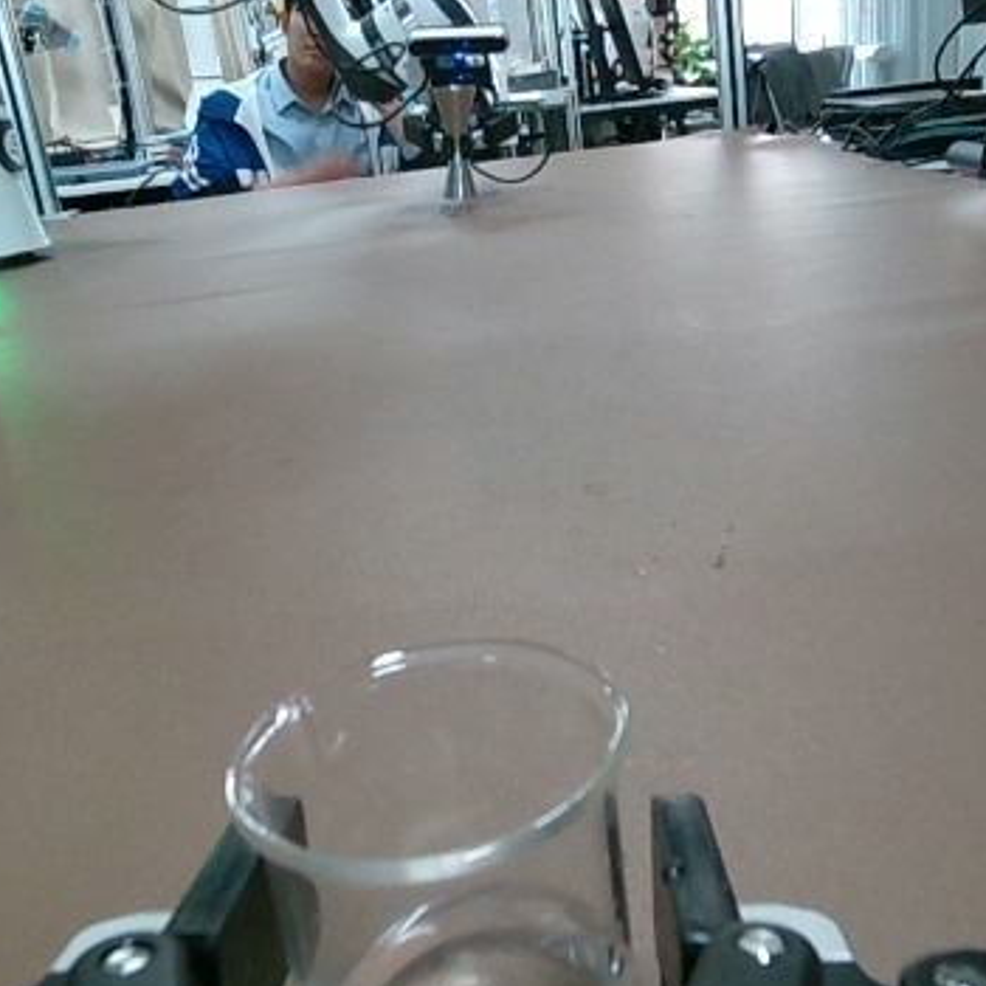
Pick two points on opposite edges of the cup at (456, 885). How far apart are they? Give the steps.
Real size ~ 4.4 cm
Edge pixels: (272, 902), (623, 870)
Apparent size = sqrt((623 - 272)**2 + (902 - 870)**2) = 352 px
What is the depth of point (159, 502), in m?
0.413
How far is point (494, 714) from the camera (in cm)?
16.1
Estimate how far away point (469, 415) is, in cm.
47.2
